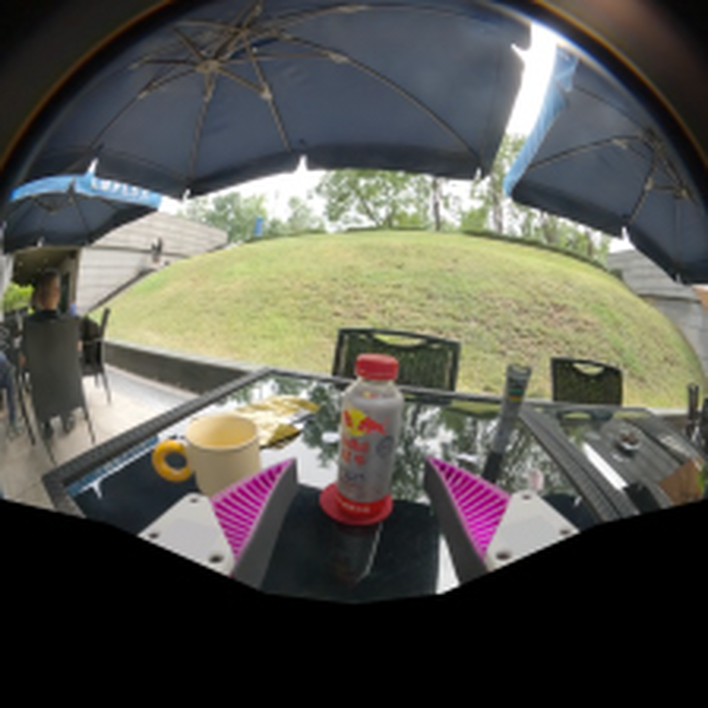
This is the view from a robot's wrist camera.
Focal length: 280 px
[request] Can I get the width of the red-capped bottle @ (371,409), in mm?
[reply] roughly 50 mm
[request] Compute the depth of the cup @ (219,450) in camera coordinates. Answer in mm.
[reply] I'd say 243 mm.
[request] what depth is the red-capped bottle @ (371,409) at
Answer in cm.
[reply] It's roughly 23.8 cm from the lens.
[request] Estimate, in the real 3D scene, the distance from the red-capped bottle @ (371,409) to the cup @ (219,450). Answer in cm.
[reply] Estimated: 15.9 cm.
